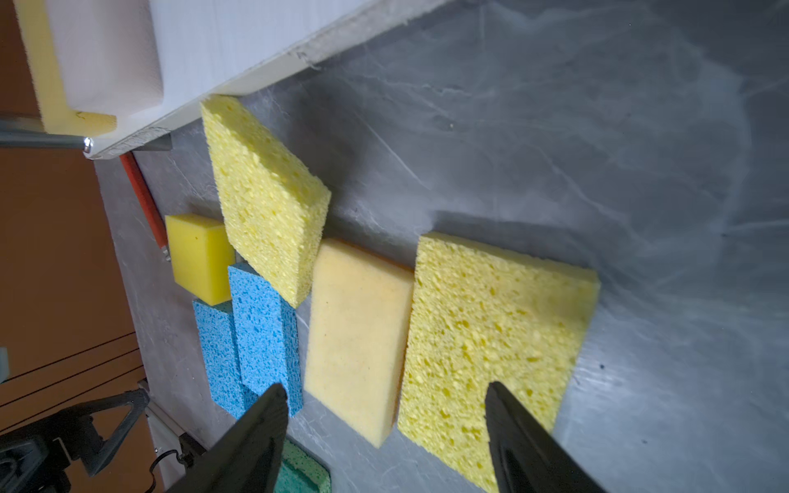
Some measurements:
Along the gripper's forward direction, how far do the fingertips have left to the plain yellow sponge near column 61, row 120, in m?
0.153 metres
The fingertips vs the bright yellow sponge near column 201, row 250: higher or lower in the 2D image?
lower
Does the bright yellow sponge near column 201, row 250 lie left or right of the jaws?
left
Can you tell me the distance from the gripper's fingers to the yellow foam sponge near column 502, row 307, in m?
0.068 metres
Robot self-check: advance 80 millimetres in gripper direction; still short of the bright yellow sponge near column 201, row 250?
yes
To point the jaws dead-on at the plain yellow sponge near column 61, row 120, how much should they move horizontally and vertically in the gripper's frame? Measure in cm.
left 22.9 centimetres, up 6.9 centimetres
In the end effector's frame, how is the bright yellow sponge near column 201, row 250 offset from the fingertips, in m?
left 0.167 metres, down 0.036 metres, forward 0.163 metres
